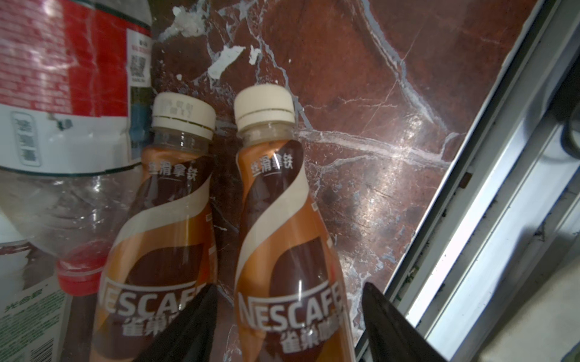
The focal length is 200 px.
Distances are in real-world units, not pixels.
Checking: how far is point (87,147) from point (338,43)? 5.3 inches
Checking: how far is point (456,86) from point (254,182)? 4.8 inches
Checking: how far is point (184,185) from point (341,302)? 3.6 inches
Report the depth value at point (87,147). 3.5 inches
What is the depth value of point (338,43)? 4.7 inches
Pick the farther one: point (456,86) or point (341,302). point (456,86)
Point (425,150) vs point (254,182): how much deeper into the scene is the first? 1.1 inches
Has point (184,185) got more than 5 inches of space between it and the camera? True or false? false
